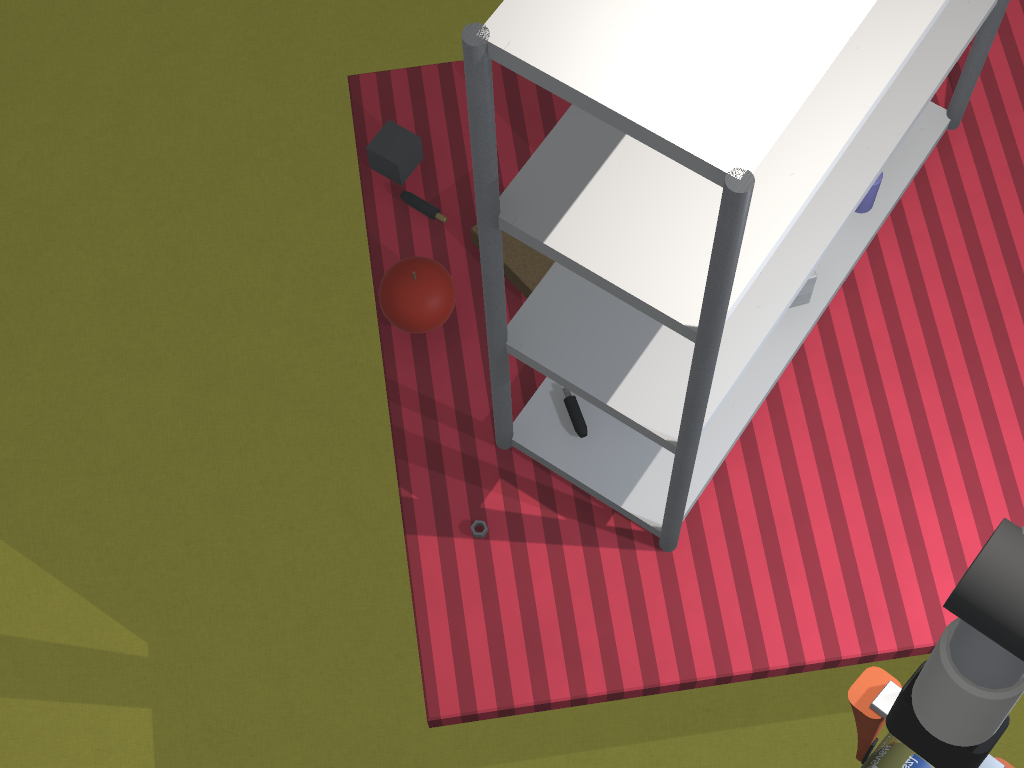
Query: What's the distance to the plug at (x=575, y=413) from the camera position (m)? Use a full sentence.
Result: The plug at (x=575, y=413) sits 1.4 metres from the camera.
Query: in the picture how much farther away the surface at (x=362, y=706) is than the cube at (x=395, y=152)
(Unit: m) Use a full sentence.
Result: The additional distance from the camera to the surface at (x=362, y=706), beyond the cube at (x=395, y=152), is 0.6 metres.
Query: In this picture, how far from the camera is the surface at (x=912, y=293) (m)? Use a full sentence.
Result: The surface at (x=912, y=293) lies at roughly 1.5 metres from the camera.
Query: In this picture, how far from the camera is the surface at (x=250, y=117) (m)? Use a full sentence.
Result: The depth of the surface at (x=250, y=117) is 2.5 metres.
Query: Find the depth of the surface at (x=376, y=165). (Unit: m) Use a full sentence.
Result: The z-distance from the camera to the surface at (x=376, y=165) is 1.5 metres.
